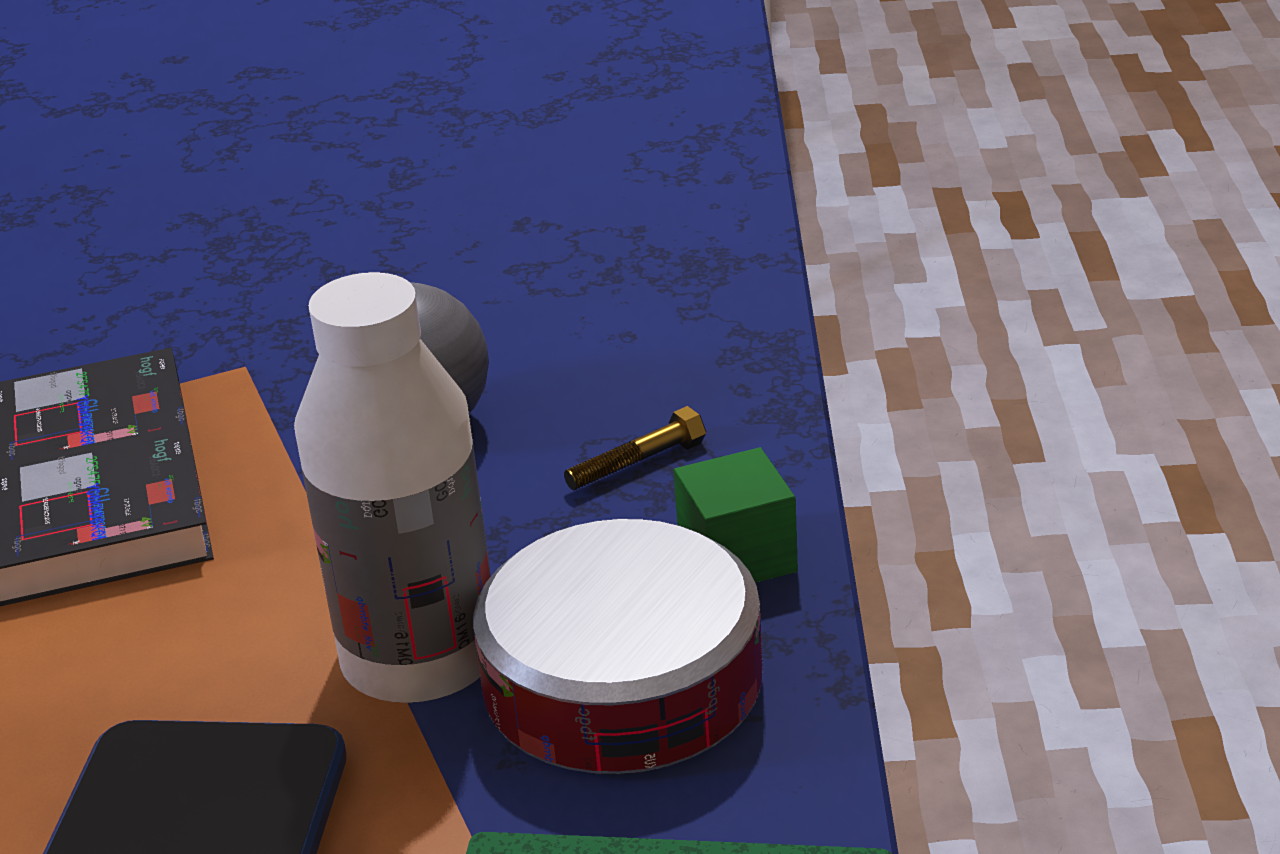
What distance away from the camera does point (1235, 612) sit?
6.116 feet

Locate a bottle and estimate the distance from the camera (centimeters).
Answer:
(391,494), 58.9 centimeters

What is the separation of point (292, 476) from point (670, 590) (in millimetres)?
185

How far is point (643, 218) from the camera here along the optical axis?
882 mm

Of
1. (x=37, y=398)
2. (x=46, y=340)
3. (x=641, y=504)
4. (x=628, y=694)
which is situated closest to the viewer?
(x=628, y=694)

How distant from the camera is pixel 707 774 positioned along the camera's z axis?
0.597 metres

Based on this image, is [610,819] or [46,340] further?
[46,340]

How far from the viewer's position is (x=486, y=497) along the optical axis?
2.359 feet

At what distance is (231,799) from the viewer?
0.589 metres

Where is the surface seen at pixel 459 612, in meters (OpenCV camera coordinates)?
(-0.054, 0.056, 0.621)

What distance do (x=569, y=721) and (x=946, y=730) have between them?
1.221 metres

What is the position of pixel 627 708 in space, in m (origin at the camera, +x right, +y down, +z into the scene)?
(-0.004, 0.079, 0.580)

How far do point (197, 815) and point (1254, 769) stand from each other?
4.232ft

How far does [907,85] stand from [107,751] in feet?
7.716

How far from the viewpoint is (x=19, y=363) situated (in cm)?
81.6

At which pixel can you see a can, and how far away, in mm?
[619, 646], 593 mm

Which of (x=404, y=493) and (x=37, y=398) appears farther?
(x=37, y=398)

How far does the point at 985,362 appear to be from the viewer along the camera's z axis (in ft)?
7.342

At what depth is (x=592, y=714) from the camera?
582 millimetres
